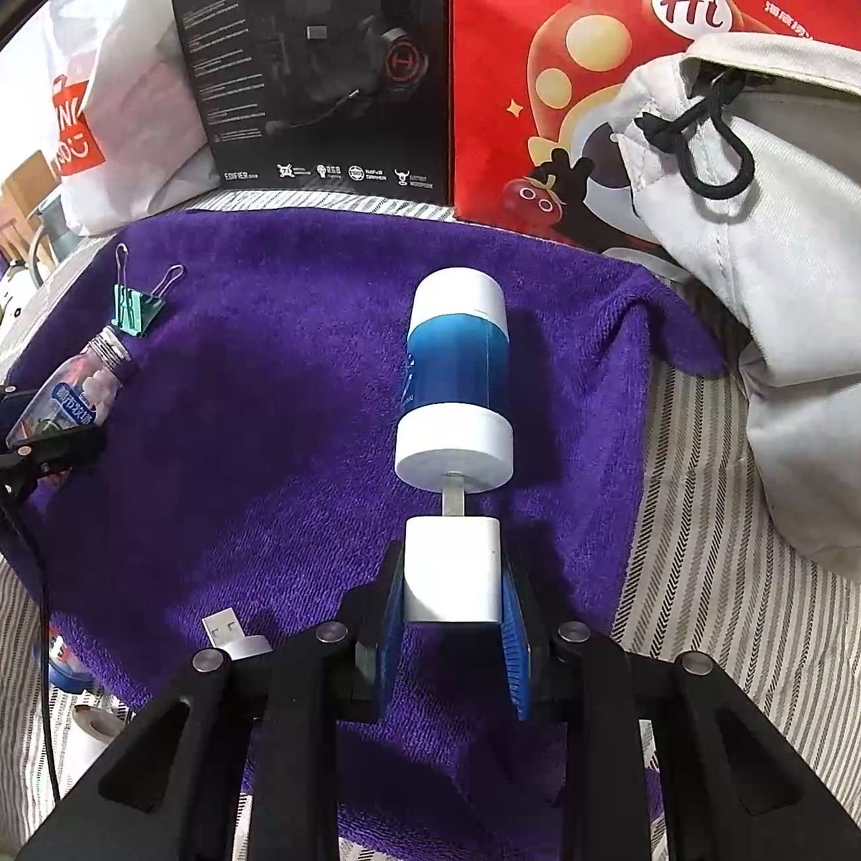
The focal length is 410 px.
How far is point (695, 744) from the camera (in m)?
0.04
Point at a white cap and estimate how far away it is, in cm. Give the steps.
Pixel: (450, 291)
Endpoints: (413, 300), (503, 302)
Apparent span = sqrt((503 - 413)**2 + (302 - 300)**2) = 90 px
Actual span ~ 3.2 cm
Distance from the camera = focal length * actual span / apparent span = 410 * 3.2 / 90 = 14.6 cm
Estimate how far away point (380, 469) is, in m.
0.14
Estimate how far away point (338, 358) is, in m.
0.16
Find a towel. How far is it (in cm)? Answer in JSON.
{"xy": [244, 482], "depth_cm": 13.9}
